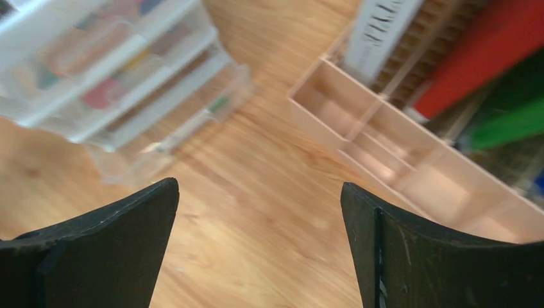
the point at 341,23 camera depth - 0.422 metres
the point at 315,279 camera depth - 0.352 metres
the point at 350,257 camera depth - 0.353 metres
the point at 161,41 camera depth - 0.327 metres
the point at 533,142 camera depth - 0.293 metres
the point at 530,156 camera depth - 0.281 metres
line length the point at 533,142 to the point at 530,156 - 0.025 metres
